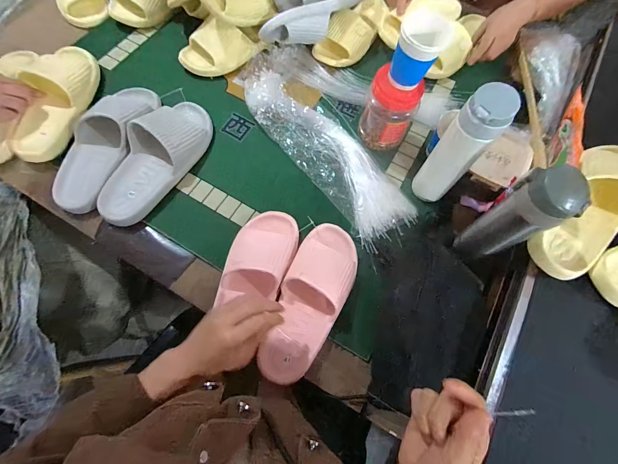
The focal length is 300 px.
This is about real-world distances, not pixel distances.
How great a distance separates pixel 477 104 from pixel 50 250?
85.9 centimetres

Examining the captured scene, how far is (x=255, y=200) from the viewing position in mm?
566

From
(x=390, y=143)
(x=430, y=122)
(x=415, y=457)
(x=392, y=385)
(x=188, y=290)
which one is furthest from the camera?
(x=430, y=122)

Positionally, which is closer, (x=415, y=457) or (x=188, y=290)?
(x=415, y=457)

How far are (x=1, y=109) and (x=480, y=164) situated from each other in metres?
0.901

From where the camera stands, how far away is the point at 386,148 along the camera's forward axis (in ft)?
2.006

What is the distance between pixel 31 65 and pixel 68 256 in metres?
0.406

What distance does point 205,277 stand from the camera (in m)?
0.508

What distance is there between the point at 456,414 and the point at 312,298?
9.77 inches

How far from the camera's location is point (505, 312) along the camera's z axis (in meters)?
0.435

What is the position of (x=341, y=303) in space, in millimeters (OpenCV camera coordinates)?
(50, 112, 468)

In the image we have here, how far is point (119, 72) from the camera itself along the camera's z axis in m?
0.694

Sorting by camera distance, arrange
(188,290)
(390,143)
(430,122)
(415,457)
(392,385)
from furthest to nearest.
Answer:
1. (430,122)
2. (390,143)
3. (188,290)
4. (392,385)
5. (415,457)

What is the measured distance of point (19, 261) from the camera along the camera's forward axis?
53.2 cm

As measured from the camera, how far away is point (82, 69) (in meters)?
0.628

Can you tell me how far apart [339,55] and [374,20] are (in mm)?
189

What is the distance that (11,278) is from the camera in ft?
1.674

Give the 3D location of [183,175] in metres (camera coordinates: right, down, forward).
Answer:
(-0.238, -0.107, 0.565)

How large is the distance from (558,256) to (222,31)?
753 mm

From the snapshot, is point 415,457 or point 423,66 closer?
point 415,457

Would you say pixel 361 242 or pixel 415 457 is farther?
pixel 361 242

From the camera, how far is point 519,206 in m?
0.383

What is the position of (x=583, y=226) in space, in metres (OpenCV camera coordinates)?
(0.392, -0.007, 0.424)
